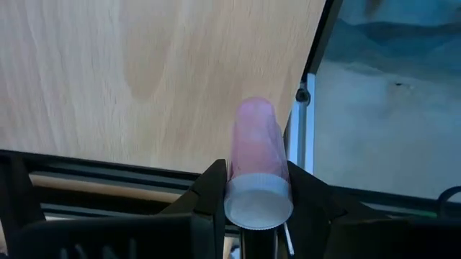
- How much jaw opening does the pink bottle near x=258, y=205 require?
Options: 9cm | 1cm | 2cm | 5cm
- 2cm
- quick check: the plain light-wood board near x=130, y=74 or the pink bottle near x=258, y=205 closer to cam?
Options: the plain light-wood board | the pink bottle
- the pink bottle
